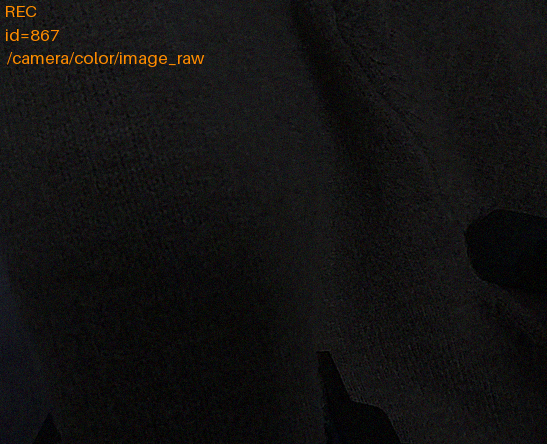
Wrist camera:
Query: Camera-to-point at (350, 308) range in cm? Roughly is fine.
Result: It's roughly 15 centimetres from the lens.
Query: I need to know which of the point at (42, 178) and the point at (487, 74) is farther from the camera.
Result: I think the point at (487, 74).
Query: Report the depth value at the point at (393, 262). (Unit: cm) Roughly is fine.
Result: It's about 16 centimetres away.
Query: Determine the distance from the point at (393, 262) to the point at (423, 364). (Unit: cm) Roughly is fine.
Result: I'd say 4 centimetres.
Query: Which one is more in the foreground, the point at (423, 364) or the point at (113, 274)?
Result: That's the point at (113, 274).
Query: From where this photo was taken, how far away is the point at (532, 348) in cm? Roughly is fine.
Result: The depth is 16 centimetres.
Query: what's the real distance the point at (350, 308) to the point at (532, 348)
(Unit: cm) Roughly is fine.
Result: My estimate is 8 centimetres.
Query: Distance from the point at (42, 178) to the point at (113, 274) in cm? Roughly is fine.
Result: I'd say 2 centimetres.
